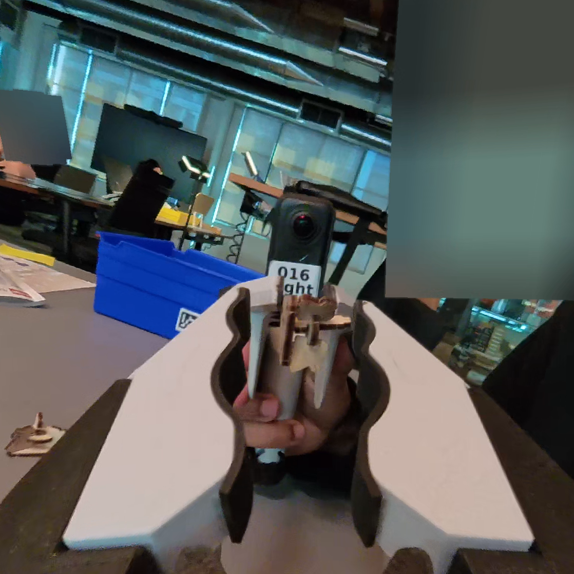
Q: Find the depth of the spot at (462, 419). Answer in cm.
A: ~8.0 cm
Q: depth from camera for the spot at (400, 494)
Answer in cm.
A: ~6.5 cm
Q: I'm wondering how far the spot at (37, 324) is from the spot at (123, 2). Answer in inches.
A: ~237.7 in
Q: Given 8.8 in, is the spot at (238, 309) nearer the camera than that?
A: Yes
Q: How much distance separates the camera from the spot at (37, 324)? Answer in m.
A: ~0.453 m
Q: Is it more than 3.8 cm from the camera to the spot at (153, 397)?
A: Yes
